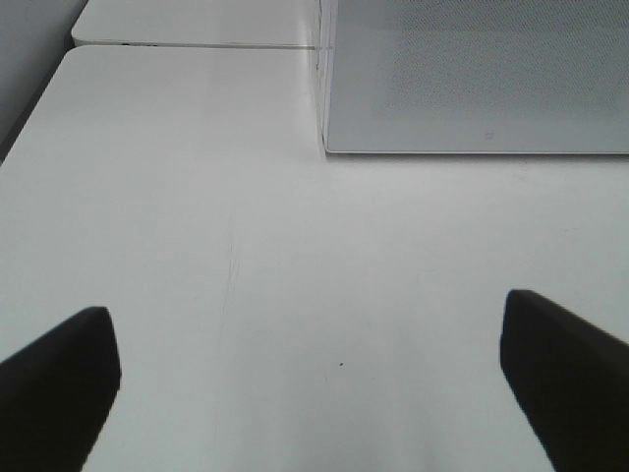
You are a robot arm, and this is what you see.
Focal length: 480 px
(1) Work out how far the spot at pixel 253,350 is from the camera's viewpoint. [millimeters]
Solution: Around 389 millimeters.
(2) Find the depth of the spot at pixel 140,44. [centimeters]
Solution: Around 69.4 centimeters.
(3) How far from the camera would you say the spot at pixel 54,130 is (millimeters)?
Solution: Around 565 millimeters.
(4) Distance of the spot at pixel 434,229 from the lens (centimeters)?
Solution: Around 47.8 centimeters.
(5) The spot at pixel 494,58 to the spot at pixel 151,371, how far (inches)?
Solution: Around 15.8 inches.
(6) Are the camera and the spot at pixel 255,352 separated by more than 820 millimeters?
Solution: No.
